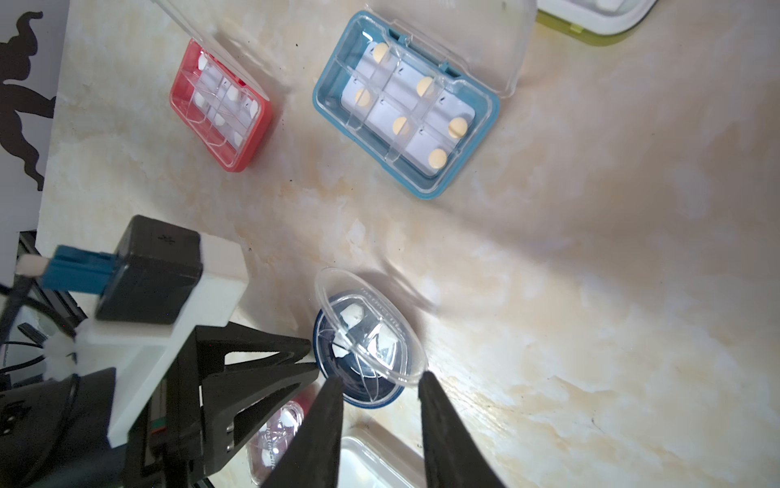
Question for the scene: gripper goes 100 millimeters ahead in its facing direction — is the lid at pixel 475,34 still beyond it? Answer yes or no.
Yes
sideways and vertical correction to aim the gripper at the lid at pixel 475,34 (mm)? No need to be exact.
right 55, up 117
